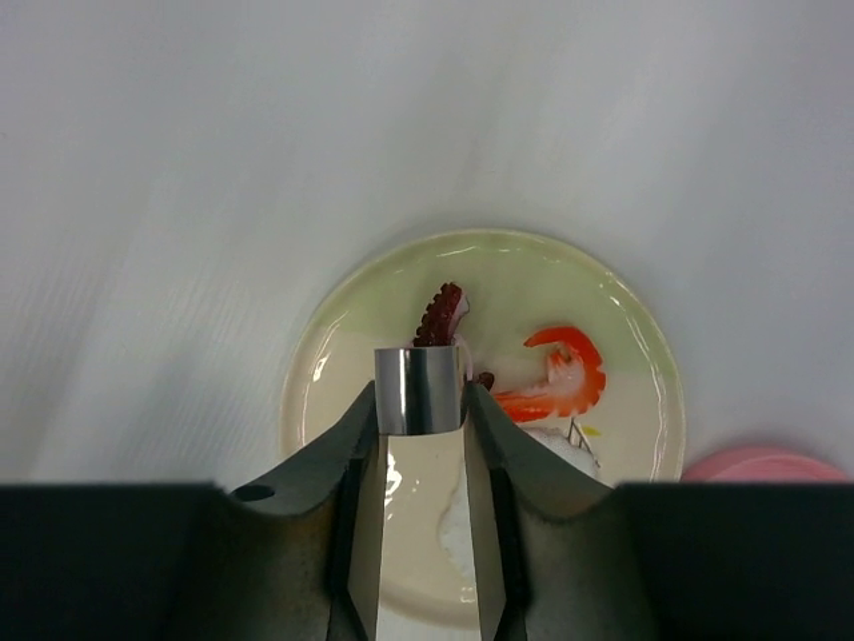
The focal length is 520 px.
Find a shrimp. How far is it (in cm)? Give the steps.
Pixel: (570, 390)
Opposite edges: (542, 330), (553, 414)
Size in pixels = sqrt((553 - 542)^2 + (414 - 330)^2) = 85 px
Real size ≈ 4.3 cm
Distance from the camera = focal length * real size / size in pixels = 520 * 4.3 / 85 = 26.3 cm
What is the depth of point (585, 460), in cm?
27.2
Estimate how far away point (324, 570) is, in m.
0.059
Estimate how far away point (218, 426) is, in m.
0.274
